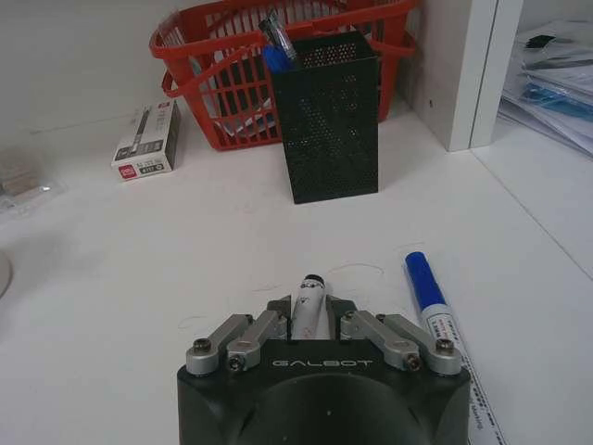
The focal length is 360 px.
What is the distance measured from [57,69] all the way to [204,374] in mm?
509

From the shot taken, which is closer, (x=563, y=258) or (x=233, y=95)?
(x=563, y=258)

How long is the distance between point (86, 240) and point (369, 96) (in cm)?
26.1

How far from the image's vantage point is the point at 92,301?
0.259 m

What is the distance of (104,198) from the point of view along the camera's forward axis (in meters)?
0.359

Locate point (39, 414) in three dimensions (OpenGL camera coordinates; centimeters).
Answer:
(-14.2, -10.6, -20.2)

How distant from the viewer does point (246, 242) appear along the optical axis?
28.2cm

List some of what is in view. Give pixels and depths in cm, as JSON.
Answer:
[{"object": "pen", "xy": [308, 306], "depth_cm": 21.5}]

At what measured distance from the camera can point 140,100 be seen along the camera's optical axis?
0.502 m

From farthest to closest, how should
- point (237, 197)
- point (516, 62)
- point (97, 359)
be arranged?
1. point (516, 62)
2. point (237, 197)
3. point (97, 359)

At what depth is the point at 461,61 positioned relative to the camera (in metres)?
0.280

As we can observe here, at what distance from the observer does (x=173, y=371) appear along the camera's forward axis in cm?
21.0

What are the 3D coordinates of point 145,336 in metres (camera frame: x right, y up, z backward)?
(-0.094, -0.071, -0.231)

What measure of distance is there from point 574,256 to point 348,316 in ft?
0.525

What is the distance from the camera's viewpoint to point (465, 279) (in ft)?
0.747

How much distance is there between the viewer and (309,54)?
29.8cm

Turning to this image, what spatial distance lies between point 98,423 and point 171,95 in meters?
0.264

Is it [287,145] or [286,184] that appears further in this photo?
[286,184]
